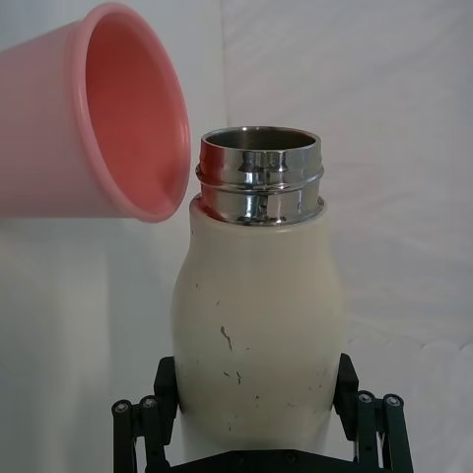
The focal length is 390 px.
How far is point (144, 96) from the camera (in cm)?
15.2
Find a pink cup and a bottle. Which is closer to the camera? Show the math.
Pink cup: at (66, 125), depth ≈ 10.0 cm
Bottle: at (257, 315), depth ≈ 12.1 cm
Compare the depths: 10.0 < 12.1
Closer: pink cup
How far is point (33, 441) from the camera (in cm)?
17.4
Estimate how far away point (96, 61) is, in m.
0.138
